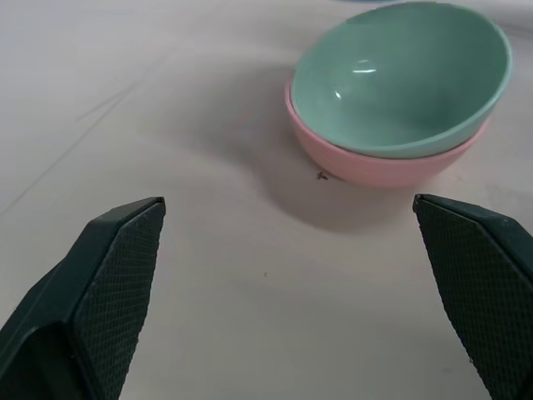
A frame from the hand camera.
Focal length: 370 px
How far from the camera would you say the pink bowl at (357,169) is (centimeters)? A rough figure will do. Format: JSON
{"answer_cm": 22}

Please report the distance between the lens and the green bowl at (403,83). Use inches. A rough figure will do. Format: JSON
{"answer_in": 11}

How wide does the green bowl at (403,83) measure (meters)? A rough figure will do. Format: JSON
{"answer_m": 0.12}

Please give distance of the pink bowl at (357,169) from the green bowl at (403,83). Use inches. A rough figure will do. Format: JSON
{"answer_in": 4}

